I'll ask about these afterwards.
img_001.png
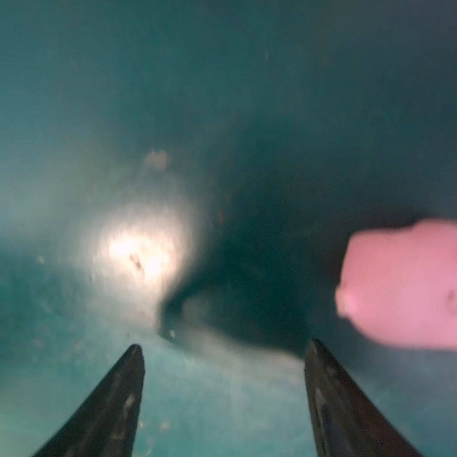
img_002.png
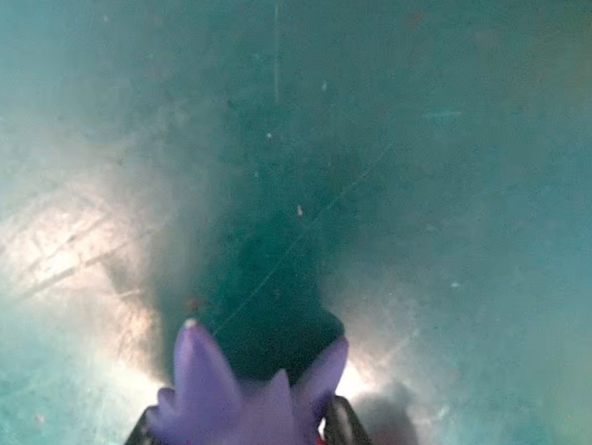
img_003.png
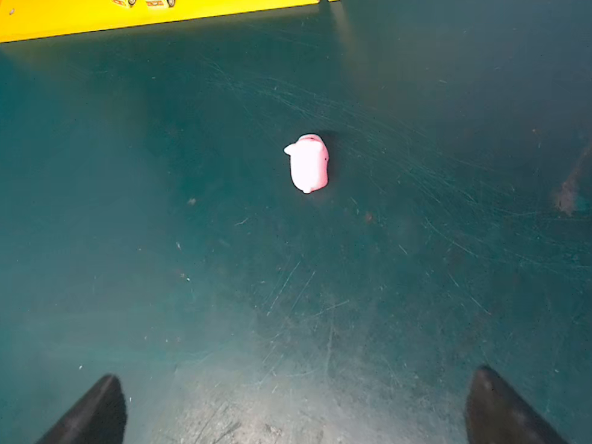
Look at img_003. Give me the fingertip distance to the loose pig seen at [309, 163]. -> About 23.6 centimeters.
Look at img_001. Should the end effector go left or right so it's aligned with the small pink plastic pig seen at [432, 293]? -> Right.
